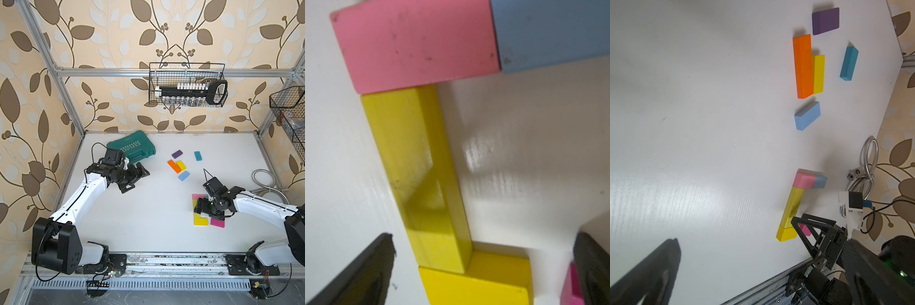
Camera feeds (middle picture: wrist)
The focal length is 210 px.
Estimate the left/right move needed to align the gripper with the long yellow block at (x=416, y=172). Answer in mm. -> 29 mm to the left
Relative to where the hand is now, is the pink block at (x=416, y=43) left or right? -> left
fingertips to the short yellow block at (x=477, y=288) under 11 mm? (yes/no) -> no
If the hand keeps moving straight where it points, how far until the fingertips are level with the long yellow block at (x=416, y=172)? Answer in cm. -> 1.2 cm
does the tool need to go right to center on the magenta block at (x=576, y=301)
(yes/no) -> yes
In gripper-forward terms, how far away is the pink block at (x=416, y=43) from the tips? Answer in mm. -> 12 mm
